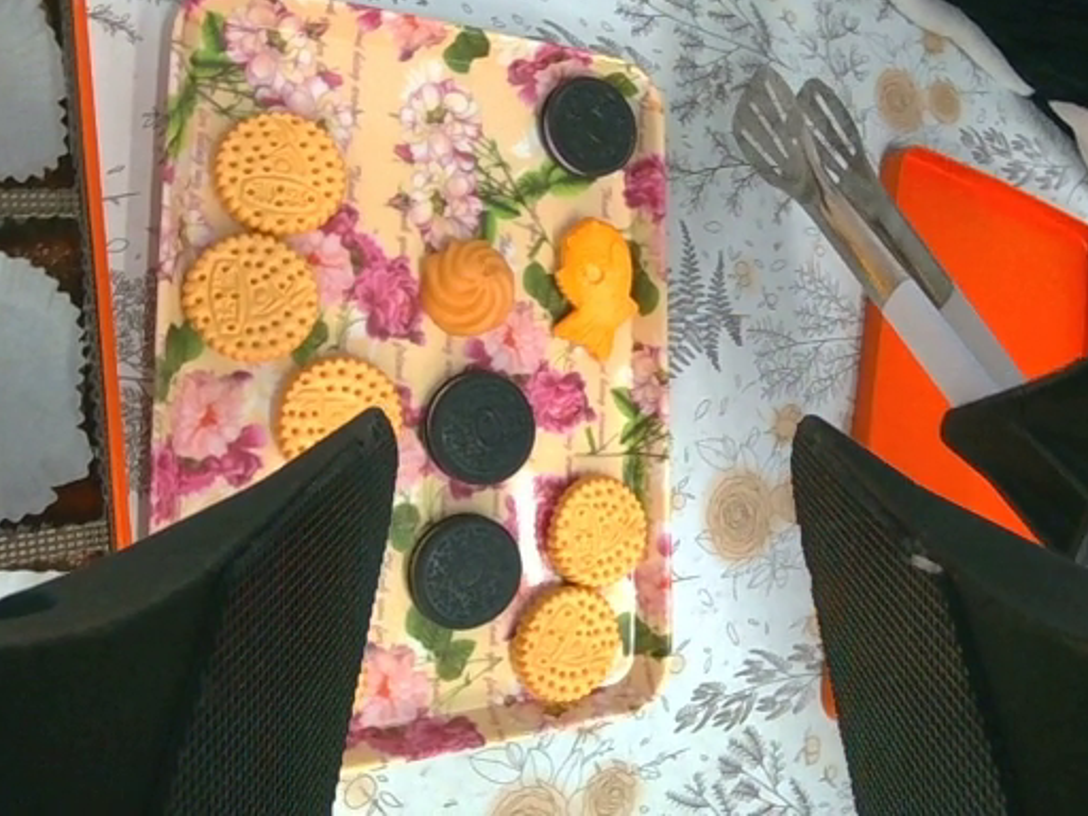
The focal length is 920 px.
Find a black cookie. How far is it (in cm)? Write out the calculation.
Position in the image: (464, 570)
Edge pixels: (438, 624), (489, 521)
Apparent size = √((489 - 438)² + (624 - 521)²) = 115 px
Actual size ≈ 4.4 cm
Distance from the camera = focal length · actual size / apparent size = 920 · 4.4 / 115 = 35.2 cm
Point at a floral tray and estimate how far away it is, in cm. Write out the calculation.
Position in the image: (421, 88)
Edge pixels: (410, 15), (410, 757)
Apparent size = 757 - 15 = 742 px
Actual size ≈ 29.7 cm
Distance from the camera = focal length · actual size / apparent size = 920 · 29.7 / 742 = 36.8 cm
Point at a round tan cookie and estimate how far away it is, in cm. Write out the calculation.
Position in the image: (251, 285)
Edge pixels: (205, 251), (298, 344)
Apparent size = √((298 - 205)² + (344 - 251)²) = 132 px
Actual size ≈ 4.7 cm
Distance from the camera = focal length · actual size / apparent size = 920 · 4.7 / 132 = 32.8 cm
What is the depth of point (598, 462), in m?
0.42
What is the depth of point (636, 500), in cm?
41.0
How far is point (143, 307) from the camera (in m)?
0.33
